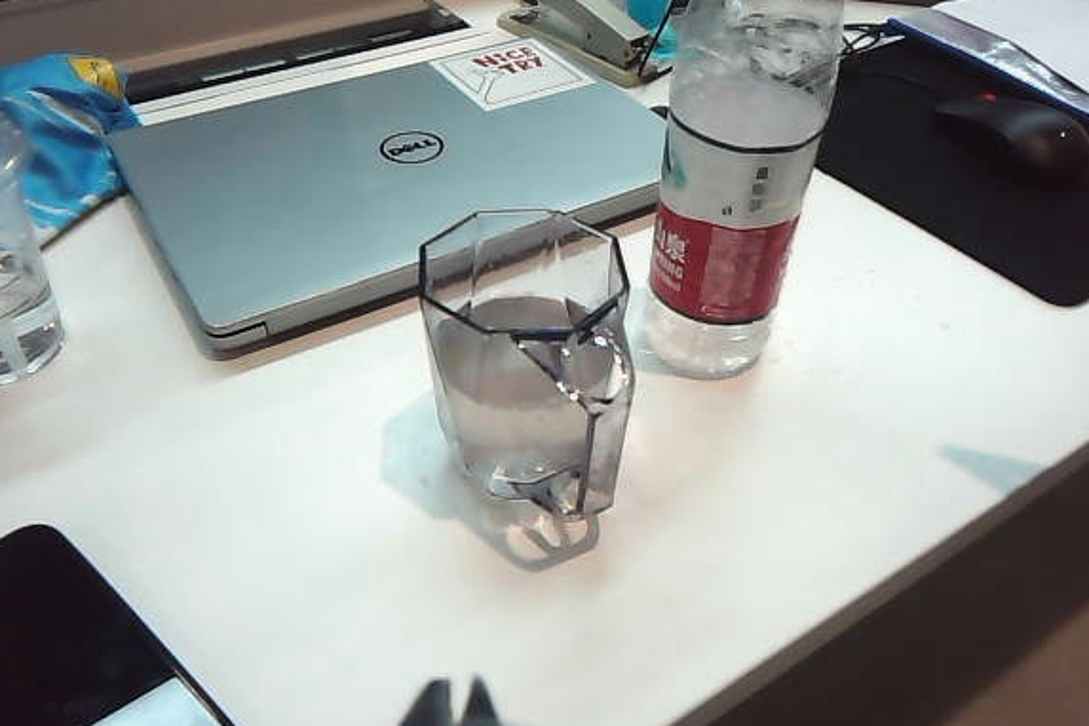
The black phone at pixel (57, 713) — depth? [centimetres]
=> About 28.8 centimetres.
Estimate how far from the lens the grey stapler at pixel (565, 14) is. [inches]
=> About 26.8 inches.
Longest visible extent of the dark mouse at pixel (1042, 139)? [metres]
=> About 0.092 metres.
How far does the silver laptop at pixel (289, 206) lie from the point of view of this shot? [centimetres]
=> About 49.3 centimetres.
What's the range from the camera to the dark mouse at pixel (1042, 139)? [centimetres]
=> About 54.5 centimetres.
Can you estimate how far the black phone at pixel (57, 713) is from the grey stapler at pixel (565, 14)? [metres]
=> About 0.585 metres.
